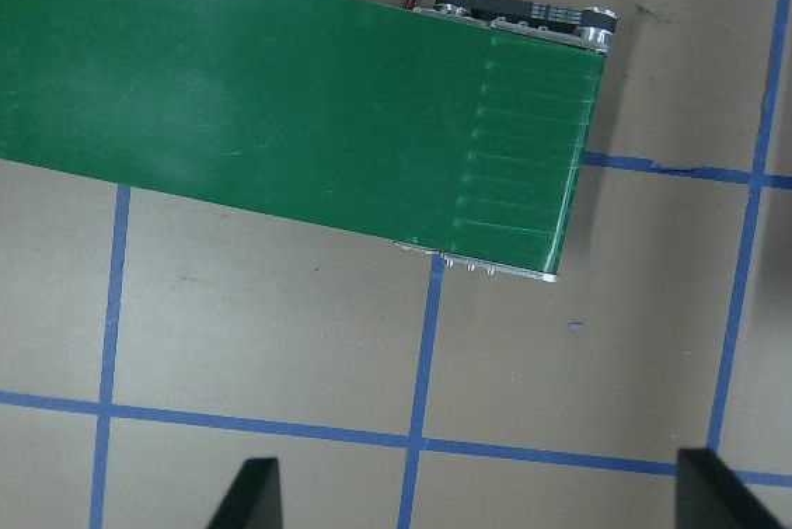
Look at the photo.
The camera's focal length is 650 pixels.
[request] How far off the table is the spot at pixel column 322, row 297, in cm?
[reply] 0.0
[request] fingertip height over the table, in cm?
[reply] 34.6
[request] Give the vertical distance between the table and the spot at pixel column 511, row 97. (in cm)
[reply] 7.0
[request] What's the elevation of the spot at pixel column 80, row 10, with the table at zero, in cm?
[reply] 6.9
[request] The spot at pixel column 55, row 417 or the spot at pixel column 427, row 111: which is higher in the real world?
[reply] spot at pixel column 427, row 111
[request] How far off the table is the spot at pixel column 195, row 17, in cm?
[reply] 6.9
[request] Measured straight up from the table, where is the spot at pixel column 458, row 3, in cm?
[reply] 4.7
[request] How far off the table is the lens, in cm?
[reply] 50.0
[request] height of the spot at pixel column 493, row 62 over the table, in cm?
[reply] 7.0
